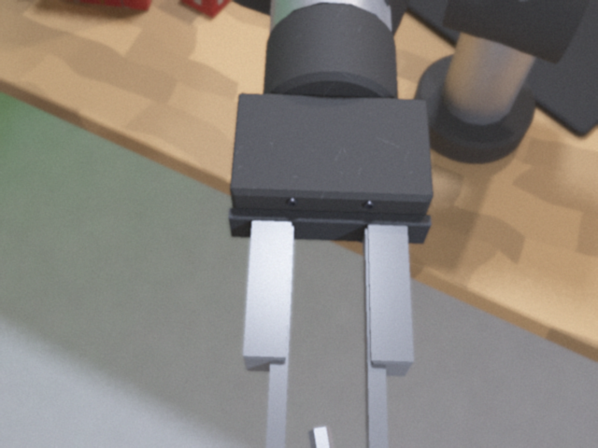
the point at (92, 25) range from camera (cm) = 71.4
camera proximity the point at (144, 276) vs the point at (358, 77) = point at (358, 77)
the point at (96, 119) distance from lens (cm) = 66.0
closer to camera (the point at (439, 32) vs the point at (254, 144)) = point at (254, 144)
the point at (144, 5) z distance from camera (cm) = 71.8
